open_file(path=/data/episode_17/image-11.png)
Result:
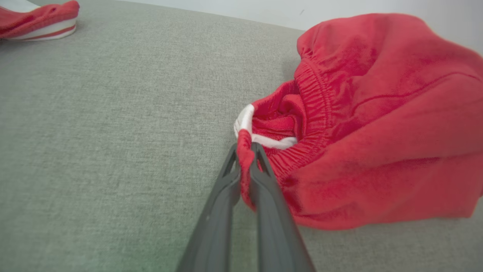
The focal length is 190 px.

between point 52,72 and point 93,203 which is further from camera It would be point 52,72.
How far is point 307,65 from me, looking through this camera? 15.6 cm.
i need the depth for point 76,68 Approximately 16.1 cm.
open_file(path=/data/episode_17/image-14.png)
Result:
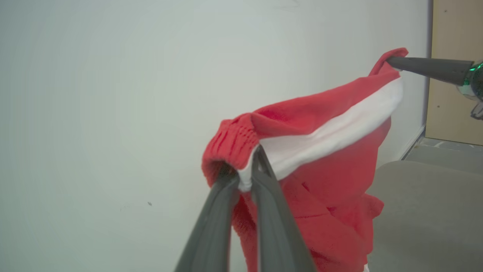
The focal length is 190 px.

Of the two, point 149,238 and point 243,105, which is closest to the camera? Should be point 149,238.
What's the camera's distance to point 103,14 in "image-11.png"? 24.1 cm, roughly.
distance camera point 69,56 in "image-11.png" Roughly 17.1 cm.
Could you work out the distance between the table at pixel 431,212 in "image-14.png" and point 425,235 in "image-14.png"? ~8.3 cm
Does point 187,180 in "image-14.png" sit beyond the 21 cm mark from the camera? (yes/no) yes
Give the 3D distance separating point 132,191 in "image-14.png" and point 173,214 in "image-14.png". Looks like 8.9 cm.
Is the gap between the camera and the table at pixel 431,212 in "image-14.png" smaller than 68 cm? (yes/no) yes
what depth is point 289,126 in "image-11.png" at 14.8 cm or so.
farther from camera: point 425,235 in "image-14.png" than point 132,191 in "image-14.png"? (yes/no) yes
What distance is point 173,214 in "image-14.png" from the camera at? It's roughly 35.6 cm from the lens.
